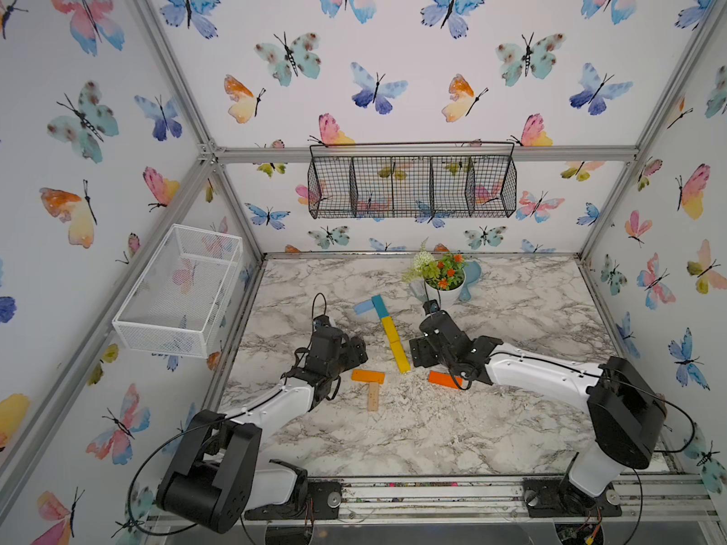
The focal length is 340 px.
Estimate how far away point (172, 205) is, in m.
0.80
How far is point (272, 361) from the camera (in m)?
0.98
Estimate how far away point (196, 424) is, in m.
0.45
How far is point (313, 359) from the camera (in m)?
0.70
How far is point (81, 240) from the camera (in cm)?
61.7
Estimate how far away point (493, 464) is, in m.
0.81
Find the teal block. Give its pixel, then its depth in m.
(377, 300), 1.111 m
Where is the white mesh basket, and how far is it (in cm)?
(187, 283), 89.3 cm
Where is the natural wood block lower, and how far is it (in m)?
(373, 386), 0.916 m
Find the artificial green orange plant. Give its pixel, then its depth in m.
(444, 272), 0.983 m
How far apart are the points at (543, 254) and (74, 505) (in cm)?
136.9
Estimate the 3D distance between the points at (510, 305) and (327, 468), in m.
0.70
